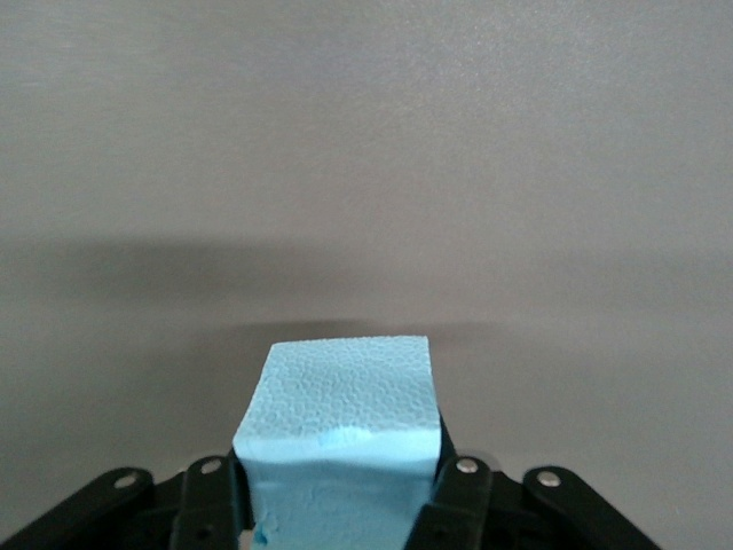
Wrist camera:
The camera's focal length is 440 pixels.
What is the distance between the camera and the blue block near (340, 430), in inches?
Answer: About 4.7 inches.
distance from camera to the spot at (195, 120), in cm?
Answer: About 20.2 centimetres.
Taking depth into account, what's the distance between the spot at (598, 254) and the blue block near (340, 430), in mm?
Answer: About 182 millimetres apart.
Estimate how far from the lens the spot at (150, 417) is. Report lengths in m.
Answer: The camera is 0.240 metres from the spot at (150, 417).
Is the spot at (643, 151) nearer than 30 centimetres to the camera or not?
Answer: yes
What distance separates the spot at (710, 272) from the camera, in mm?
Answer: Roughly 243 millimetres from the viewpoint.
